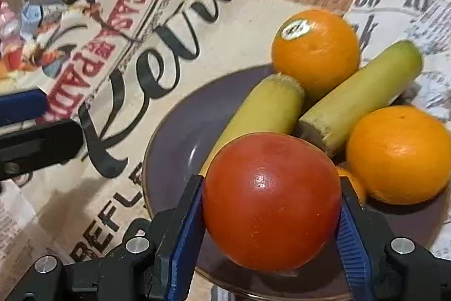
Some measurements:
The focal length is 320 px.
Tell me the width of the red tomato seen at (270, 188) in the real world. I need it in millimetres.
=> I'd say 45mm.
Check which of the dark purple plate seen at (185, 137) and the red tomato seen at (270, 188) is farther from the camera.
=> The dark purple plate, by depth.
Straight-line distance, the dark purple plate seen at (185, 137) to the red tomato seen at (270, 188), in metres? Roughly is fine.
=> Somewhere around 0.14m.
